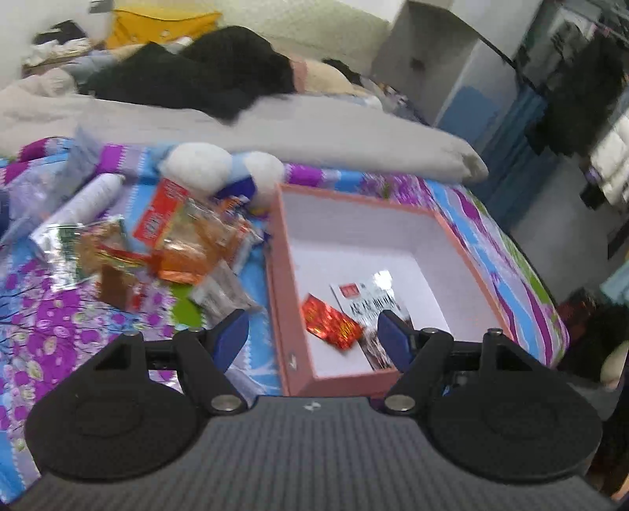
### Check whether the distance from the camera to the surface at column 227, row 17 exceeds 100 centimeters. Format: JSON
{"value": true}

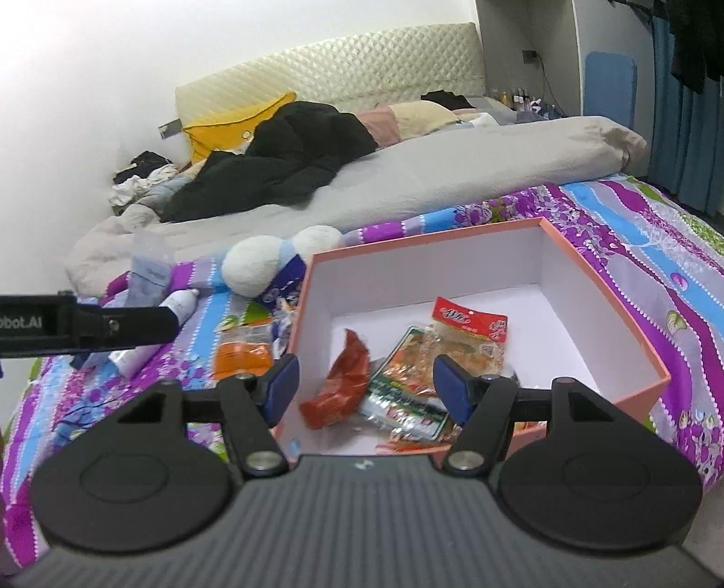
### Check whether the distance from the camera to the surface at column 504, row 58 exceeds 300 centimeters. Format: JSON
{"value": false}

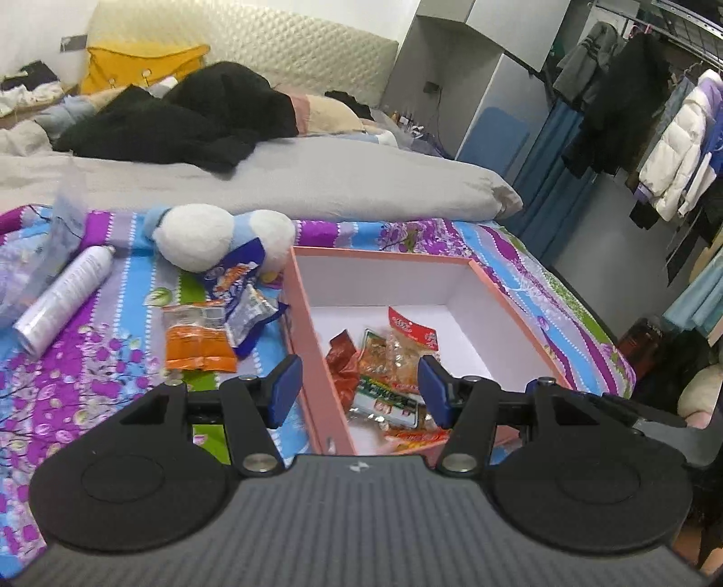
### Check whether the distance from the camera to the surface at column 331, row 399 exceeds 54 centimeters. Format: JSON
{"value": false}

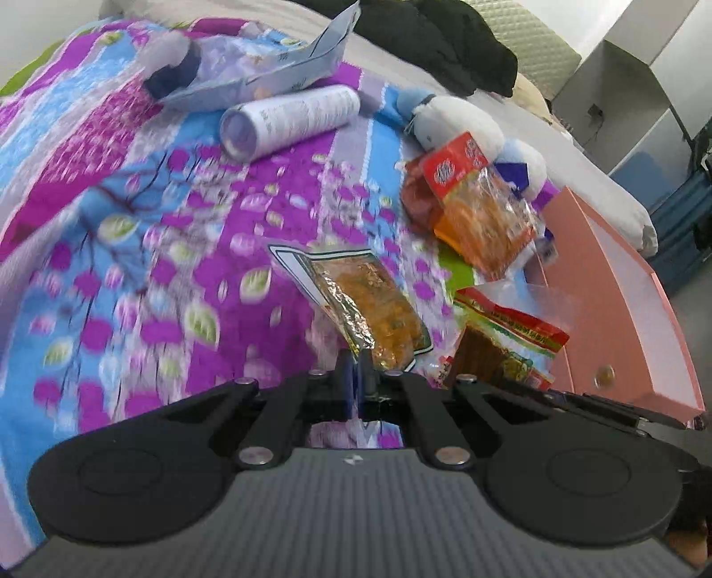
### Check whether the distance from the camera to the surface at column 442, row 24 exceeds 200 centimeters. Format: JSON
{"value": false}

